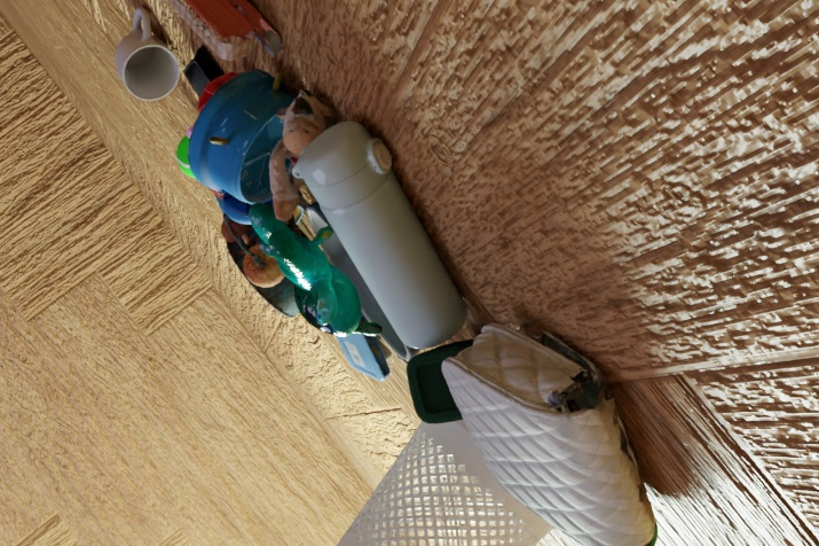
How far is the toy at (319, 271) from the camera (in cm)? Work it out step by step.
Opposite edges: (269, 204), (358, 332)
Actual size across the view ≈ 14.4 cm
Apparent size = √((358 - 269)² + (332 - 204)²) = 156 px
Focal length ≈ 1050 px
Depth = focal length × actual size / apparent size = 1050 × 14.4 / 156 = 96.9 cm
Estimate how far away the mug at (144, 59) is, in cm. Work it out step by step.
Opposite edges: (133, 14), (177, 85)
Actual size across the view ≈ 10.4 cm
Apparent size = √((177 - 133)² + (85 - 14)²) = 84 px
Depth = focal length × actual size / apparent size = 1050 × 10.4 / 84 = 130.0 cm
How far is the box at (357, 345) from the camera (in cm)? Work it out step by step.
Opposite edges: (330, 255), (383, 380)
Actual size across the view ≈ 16.3 cm
Apparent size = √((383 - 330)² + (380 - 255)²) = 136 px
Depth = focal length × actual size / apparent size = 1050 × 16.3 / 136 = 125.8 cm
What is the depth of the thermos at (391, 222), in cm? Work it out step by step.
Opposite edges: (323, 131), (451, 338)
Actual size across the view ≈ 20.0 cm
Apparent size = √((451 - 323)² + (338 - 131)²) = 243 px
Depth = focal length × actual size / apparent size = 1050 × 20.0 / 243 = 86.4 cm
